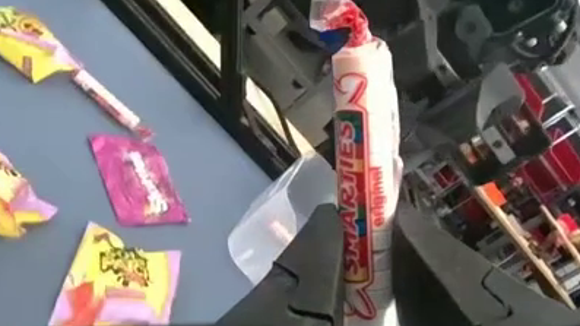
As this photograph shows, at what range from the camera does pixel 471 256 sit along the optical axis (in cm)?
7.8

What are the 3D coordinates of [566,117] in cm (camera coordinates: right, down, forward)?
(250.3, -40.9, 409.8)

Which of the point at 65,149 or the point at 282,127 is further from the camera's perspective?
the point at 282,127

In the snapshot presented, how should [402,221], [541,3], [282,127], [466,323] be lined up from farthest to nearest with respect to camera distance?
[282,127]
[541,3]
[402,221]
[466,323]

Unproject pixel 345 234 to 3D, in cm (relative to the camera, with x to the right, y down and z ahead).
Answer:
(1.1, 1.4, 9.4)

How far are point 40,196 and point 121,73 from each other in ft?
0.597

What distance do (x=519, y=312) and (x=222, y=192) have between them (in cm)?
42.9

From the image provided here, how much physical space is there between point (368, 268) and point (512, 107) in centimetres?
20.6

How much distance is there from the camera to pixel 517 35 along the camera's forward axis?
268 millimetres

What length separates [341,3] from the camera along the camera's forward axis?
98mm

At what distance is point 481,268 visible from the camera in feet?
0.243

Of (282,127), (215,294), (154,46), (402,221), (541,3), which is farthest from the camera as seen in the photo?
(282,127)

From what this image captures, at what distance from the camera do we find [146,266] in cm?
32.6

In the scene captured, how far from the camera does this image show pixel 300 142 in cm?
69.3

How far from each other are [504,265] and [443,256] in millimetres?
3773

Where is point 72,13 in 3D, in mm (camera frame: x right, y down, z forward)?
(-206, -142, 456)

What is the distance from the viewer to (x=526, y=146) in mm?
282

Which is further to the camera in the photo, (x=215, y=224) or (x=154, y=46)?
(x=154, y=46)

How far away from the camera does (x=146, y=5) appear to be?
56.5 cm

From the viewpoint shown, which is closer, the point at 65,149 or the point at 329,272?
the point at 329,272

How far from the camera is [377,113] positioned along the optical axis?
9.5 cm

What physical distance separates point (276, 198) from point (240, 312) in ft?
1.130
